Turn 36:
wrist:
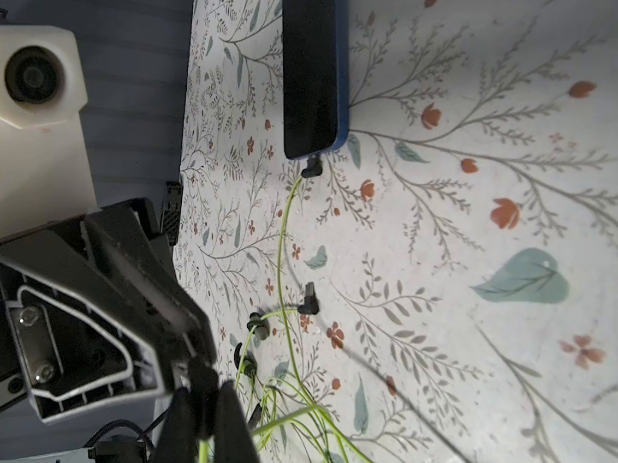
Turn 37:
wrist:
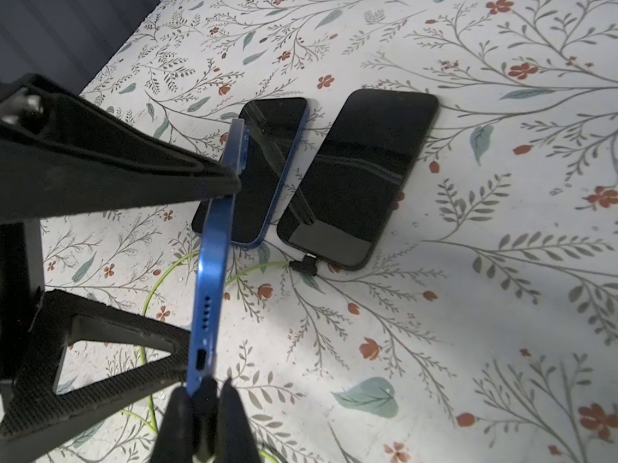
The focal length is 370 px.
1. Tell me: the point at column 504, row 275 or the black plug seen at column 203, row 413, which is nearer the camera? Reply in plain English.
The black plug seen at column 203, row 413 is closer to the camera.
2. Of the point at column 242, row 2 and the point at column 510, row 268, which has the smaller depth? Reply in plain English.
Should be the point at column 510, row 268.
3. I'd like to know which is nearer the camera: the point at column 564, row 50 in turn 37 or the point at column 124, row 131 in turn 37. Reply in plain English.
It looks like the point at column 124, row 131 in turn 37 is nearer.
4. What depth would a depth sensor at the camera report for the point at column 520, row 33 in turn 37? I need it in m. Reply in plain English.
About 0.328 meters from the camera.
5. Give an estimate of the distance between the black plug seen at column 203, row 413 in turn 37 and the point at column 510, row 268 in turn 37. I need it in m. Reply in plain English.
Just about 0.213 meters.
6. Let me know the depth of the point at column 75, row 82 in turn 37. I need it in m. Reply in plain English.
It's about 0.539 meters away.
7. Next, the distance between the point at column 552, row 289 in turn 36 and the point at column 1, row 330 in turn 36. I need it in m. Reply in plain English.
The distance is about 0.197 meters.
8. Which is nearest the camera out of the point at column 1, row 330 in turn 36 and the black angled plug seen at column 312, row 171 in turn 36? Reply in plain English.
The point at column 1, row 330 in turn 36 is the nearer one.
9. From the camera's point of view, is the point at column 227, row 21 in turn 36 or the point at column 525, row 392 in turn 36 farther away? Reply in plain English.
The farther one is the point at column 227, row 21 in turn 36.
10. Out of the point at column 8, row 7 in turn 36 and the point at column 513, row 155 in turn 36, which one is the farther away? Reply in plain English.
Farther: the point at column 8, row 7 in turn 36
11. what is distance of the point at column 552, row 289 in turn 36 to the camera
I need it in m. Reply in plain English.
The point at column 552, row 289 in turn 36 sits about 0.161 meters away.
